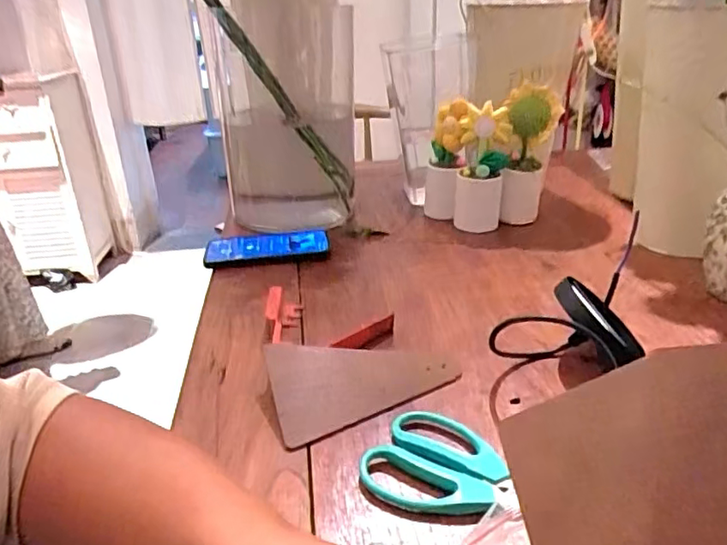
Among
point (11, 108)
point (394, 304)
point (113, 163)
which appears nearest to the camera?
point (394, 304)

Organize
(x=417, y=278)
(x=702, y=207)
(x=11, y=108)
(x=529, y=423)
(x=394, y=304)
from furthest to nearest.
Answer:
(x=11, y=108) > (x=702, y=207) > (x=417, y=278) > (x=394, y=304) > (x=529, y=423)

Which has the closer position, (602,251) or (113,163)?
(602,251)

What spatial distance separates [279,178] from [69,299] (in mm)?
2055

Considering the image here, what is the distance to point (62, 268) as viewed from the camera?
2531 mm

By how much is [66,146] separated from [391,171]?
6.147 feet

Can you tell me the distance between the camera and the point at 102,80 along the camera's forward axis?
250.2 cm

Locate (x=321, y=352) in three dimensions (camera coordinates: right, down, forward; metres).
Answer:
(-0.037, 0.069, 0.494)

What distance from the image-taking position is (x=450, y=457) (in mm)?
403

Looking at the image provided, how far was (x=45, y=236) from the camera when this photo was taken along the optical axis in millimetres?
2475

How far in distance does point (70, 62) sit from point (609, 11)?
2.15 meters

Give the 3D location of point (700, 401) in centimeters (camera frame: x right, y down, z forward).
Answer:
(13.0, 5.0, 22.1)

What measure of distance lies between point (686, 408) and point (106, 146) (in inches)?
107.63

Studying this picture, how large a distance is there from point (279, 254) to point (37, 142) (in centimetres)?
208.8

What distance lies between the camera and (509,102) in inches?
30.81

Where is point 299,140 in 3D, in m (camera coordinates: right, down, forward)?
(-0.091, -0.189, 0.817)

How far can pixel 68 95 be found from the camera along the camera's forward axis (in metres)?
2.45

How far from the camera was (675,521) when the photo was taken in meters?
0.22

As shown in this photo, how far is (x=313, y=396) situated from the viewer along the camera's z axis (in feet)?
1.53

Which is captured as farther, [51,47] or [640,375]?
[51,47]

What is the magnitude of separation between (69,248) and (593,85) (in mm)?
2179

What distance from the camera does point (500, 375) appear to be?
504 millimetres

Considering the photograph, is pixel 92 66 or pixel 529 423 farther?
pixel 92 66
